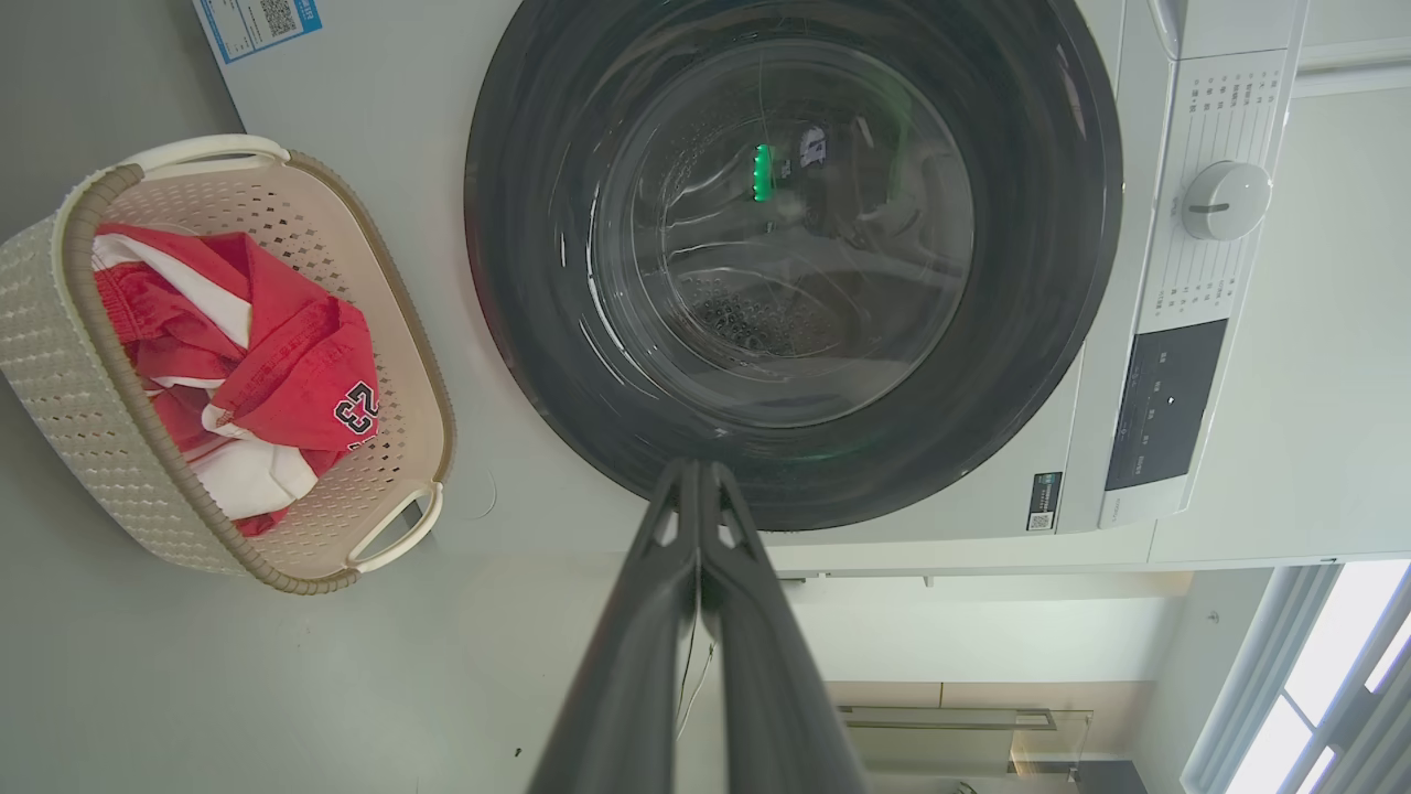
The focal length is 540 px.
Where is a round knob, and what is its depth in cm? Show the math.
Location: (1224, 200)
Edge pixels: (1185, 193), (1265, 209)
Apparent span = √((1265 − 1185)² + (209 − 193)²) = 82 px
True span ≈ 5.7 cm
Distance from the camera = focal length × true span / apparent span = 540 × 5.7 / 82 = 37.5 cm
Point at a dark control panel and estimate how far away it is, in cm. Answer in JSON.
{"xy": [1165, 403], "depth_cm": 44.8}
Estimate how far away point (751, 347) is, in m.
0.51
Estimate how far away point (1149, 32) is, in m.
0.33
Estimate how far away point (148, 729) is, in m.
0.37
